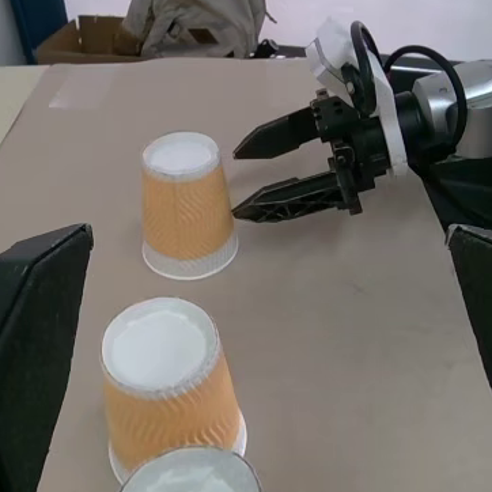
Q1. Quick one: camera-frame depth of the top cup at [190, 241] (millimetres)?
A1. roughly 352 mm

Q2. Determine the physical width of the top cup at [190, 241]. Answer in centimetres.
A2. roughly 5.8 cm

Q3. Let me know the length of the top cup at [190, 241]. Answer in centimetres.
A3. roughly 10.0 cm

